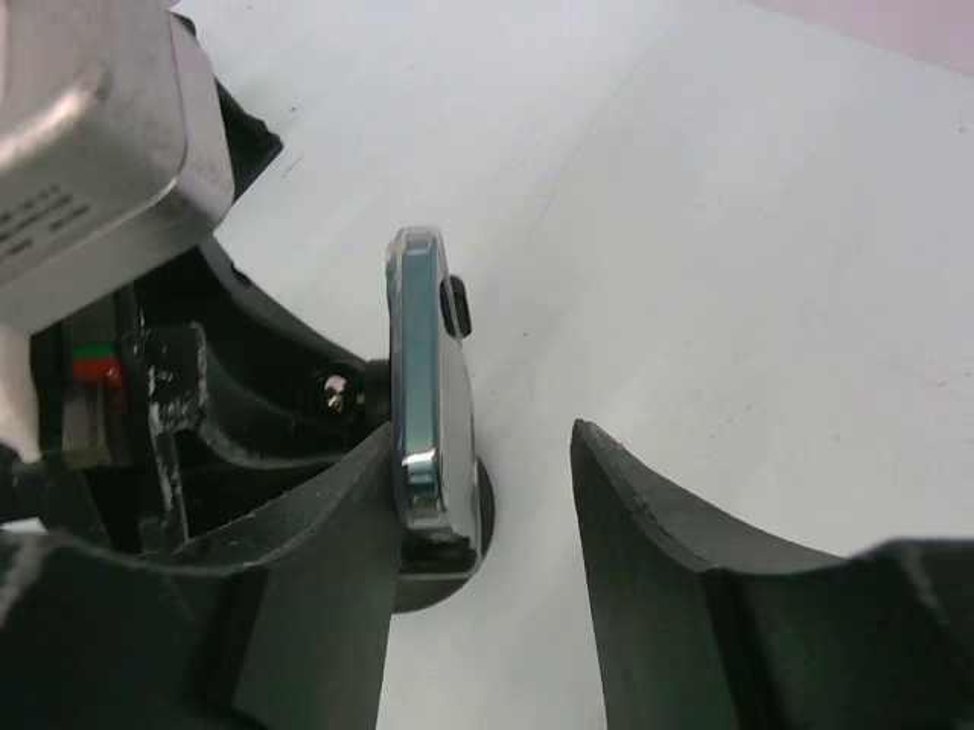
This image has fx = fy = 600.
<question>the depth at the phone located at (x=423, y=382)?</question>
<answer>5.0 inches</answer>
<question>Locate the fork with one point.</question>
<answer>Not in view</answer>
